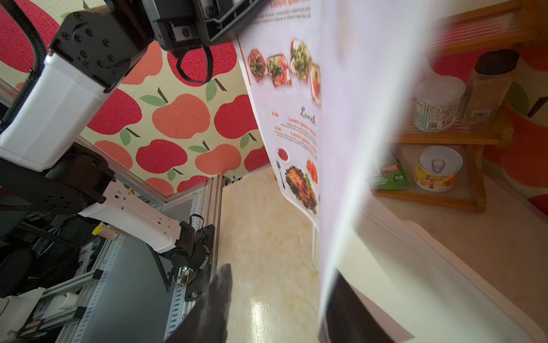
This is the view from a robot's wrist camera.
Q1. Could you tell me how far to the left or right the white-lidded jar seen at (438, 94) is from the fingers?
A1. Probably 28.0 centimetres to the right.

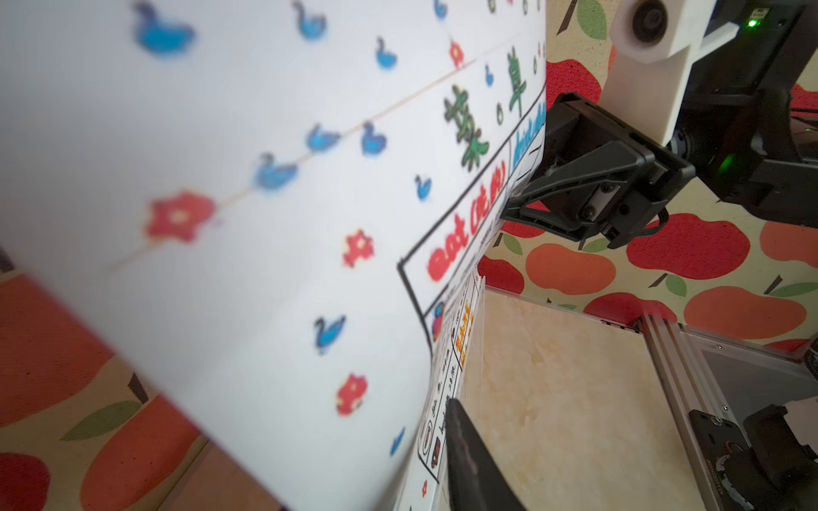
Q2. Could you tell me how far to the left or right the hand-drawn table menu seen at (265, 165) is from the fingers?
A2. Probably 2.1 centimetres to the left.

